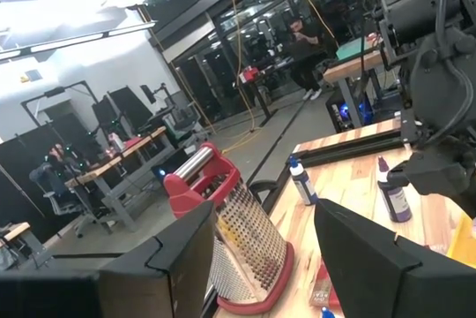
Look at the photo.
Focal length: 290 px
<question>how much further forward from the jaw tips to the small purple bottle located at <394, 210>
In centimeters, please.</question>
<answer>32.1 cm</answer>
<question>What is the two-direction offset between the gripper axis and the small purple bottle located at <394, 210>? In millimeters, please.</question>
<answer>right: 242 mm, down: 182 mm</answer>
